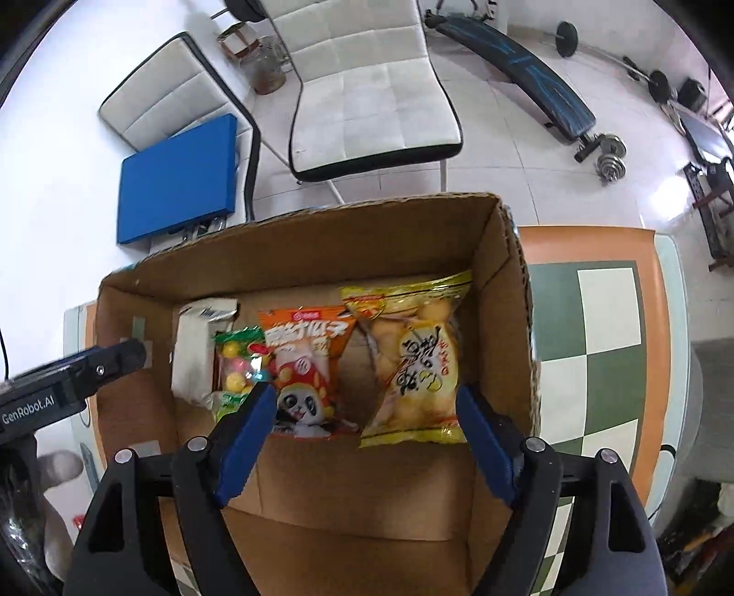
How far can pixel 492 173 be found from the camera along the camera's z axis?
0.900 metres

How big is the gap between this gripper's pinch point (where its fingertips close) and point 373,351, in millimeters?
72

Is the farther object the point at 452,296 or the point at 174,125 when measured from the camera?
the point at 174,125

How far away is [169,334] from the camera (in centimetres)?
26.4

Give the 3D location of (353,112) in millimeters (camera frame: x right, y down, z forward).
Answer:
(-35, -502, 590)

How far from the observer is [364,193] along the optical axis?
1002 millimetres

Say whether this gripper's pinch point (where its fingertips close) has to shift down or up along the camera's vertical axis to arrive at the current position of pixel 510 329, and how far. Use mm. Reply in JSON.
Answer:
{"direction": "up", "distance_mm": 27}

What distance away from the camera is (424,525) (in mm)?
185

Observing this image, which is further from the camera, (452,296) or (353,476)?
(353,476)

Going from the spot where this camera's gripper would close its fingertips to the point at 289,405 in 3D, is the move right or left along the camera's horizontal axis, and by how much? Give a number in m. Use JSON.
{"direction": "left", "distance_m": 0.057}

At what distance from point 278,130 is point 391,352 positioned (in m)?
1.394

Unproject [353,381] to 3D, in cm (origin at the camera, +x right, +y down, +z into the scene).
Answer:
(-1.0, 5.6, 21.5)

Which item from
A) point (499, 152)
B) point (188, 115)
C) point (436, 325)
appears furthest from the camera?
point (499, 152)

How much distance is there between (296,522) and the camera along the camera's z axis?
0.687 ft

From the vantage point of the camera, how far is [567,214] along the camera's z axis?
820 millimetres

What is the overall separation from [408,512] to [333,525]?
72mm

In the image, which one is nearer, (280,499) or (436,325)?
(436,325)

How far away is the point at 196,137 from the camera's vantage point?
55.5 cm

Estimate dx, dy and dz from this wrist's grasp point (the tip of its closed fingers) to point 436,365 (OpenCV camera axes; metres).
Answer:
(0.039, -0.004, 0.029)

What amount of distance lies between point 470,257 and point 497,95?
133.7 cm

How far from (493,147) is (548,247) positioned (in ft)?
3.248

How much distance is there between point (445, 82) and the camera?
3.213 ft

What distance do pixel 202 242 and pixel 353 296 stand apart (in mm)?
100

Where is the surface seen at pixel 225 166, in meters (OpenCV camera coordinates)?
(-0.350, -0.355, 0.567)

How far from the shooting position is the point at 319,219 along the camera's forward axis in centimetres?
12.7

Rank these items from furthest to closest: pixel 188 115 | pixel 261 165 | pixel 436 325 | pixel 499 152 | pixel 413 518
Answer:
1. pixel 261 165
2. pixel 499 152
3. pixel 188 115
4. pixel 413 518
5. pixel 436 325

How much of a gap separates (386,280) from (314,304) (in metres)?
0.064
